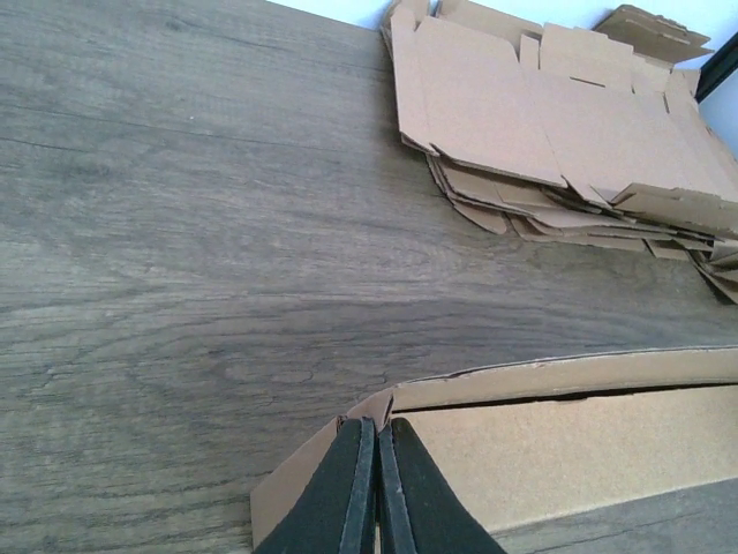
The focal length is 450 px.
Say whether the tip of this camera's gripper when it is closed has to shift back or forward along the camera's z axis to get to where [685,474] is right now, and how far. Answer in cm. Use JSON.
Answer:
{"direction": "forward", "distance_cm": 2.1}

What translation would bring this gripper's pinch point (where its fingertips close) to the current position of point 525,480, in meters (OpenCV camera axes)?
(0.034, 0.011, 0.007)

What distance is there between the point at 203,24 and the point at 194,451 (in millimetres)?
375

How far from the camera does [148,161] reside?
0.297 meters

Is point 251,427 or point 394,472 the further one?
point 251,427

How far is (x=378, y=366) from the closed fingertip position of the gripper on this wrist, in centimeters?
17.9

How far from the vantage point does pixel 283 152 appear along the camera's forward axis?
34.8cm

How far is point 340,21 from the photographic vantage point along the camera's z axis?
1.654ft

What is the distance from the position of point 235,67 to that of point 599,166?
1.160ft

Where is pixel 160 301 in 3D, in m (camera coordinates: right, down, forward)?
(-0.117, 0.011, 0.247)

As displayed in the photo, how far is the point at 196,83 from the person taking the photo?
1.174 ft

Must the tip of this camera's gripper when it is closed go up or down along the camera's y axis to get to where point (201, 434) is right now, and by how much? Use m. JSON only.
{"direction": "down", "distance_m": 0.039}

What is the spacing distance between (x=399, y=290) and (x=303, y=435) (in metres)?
0.121

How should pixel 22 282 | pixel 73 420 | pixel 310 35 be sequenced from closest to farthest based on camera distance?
pixel 73 420, pixel 22 282, pixel 310 35

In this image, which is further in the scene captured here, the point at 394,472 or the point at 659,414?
the point at 659,414

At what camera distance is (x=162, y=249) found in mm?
265

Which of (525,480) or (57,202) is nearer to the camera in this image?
(525,480)

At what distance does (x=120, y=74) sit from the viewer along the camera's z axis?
33.3 centimetres

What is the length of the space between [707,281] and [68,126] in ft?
1.933

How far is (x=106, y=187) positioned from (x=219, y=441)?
171 millimetres

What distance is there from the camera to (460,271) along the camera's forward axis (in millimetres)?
345

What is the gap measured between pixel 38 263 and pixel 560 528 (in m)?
0.322

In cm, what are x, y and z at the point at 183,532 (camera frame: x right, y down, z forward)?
(-8.2, 10.8, 19.3)

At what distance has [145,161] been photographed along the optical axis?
11.68 inches

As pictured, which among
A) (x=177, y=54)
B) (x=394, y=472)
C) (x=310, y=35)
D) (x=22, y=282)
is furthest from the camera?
(x=310, y=35)

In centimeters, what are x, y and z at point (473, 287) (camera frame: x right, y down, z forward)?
(7.5, 0.5, 34.0)

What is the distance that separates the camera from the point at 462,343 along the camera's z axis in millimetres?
307
